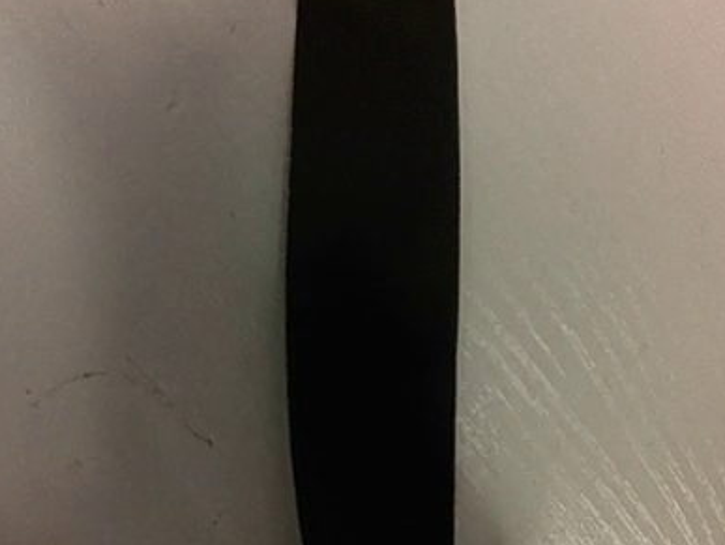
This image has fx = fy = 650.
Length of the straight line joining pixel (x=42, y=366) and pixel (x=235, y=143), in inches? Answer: 1.9 inches
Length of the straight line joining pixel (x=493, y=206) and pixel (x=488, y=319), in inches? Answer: 0.7 inches
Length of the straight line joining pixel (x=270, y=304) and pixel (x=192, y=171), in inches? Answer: 1.0 inches
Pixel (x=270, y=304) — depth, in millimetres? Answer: 96 millimetres
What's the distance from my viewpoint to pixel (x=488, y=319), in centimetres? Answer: 9.7 centimetres
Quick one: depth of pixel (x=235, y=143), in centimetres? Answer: 9.8 centimetres
